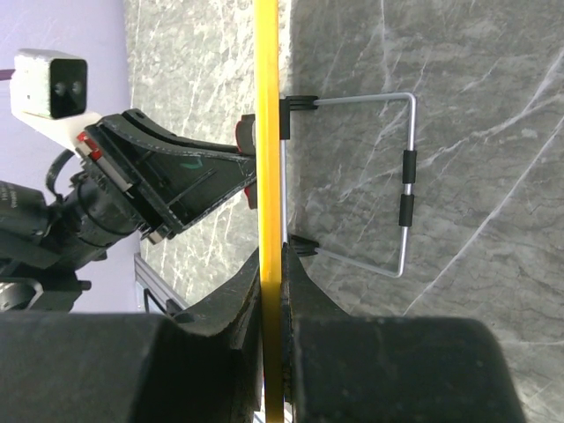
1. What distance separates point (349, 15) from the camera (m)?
Roughly 0.294 metres
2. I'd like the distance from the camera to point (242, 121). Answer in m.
Roughly 0.268 metres
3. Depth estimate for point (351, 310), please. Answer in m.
Roughly 0.351 metres
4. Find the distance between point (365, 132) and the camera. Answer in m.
Roughly 0.303 metres
